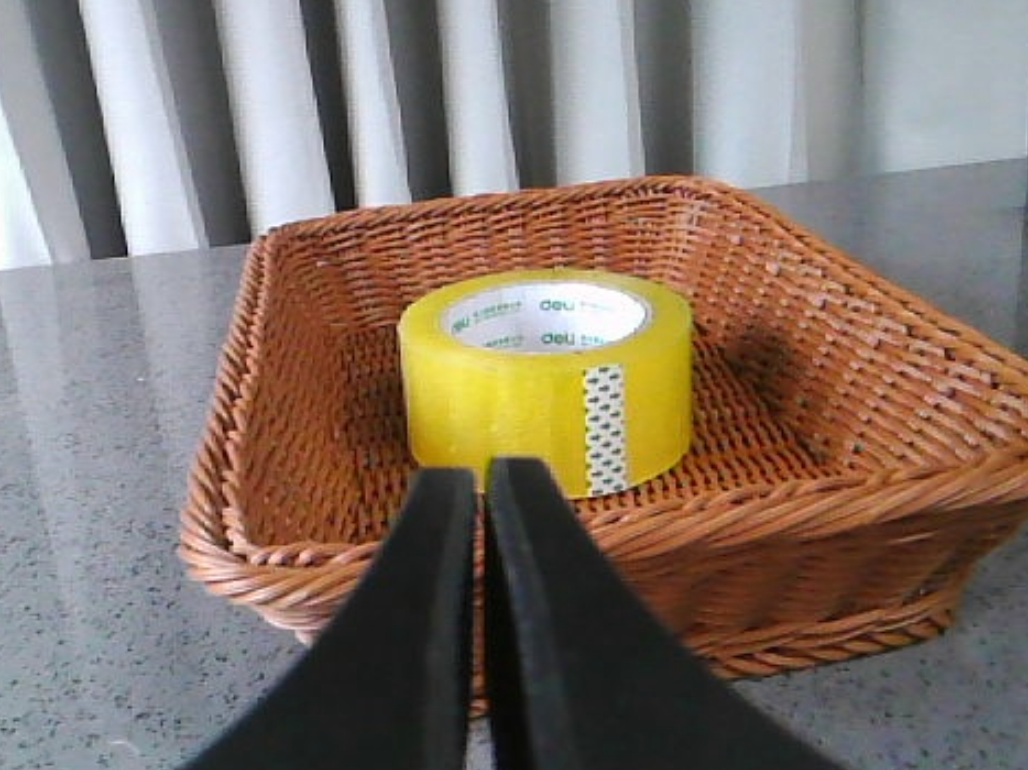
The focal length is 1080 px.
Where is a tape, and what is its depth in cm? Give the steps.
Position in the image: (564, 366)
Endpoints: (403, 382), (690, 382)
Size in pixels = 690 - 403 = 287 px
Real size ≈ 10.3 cm
Depth = focal length × real size / size in pixels = 1080 × 10.3 / 287 = 38.8 cm
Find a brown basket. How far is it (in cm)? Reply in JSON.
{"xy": [877, 443], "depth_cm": 36.4}
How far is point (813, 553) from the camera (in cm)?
26.9
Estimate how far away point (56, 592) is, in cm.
36.6
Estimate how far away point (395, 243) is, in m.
0.555
